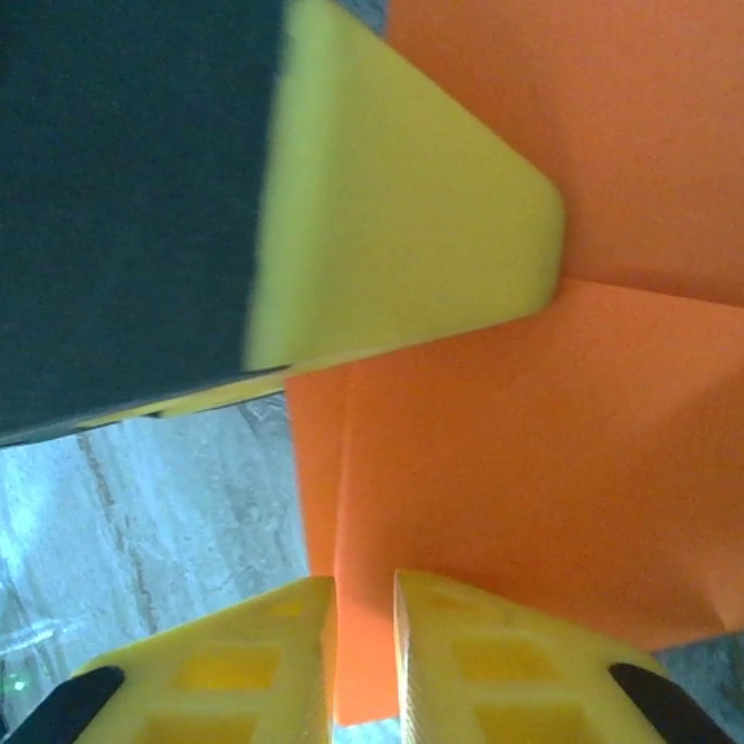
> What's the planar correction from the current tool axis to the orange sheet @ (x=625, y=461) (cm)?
right by 3.6, up by 2.5
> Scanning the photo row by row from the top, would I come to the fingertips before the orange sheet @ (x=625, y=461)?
no
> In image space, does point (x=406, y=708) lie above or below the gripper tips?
below
